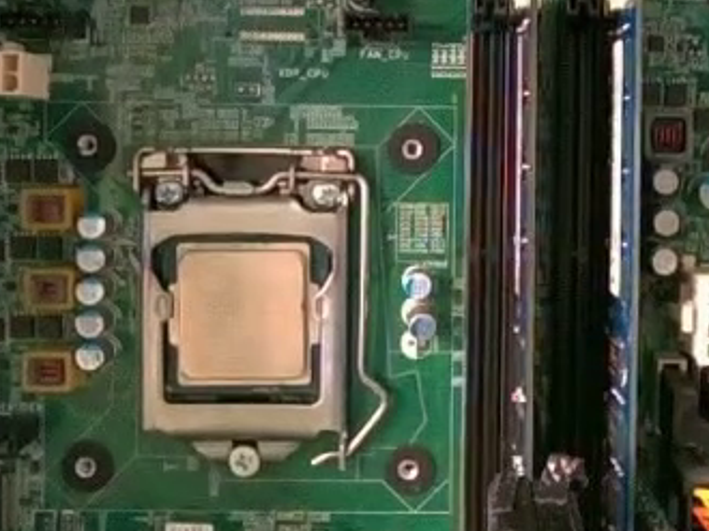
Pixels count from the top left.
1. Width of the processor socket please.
1.9 inches
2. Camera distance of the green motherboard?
Close to 7.7 inches.
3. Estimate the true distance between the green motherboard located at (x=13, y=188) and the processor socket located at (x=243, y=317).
roughly 2.4 inches
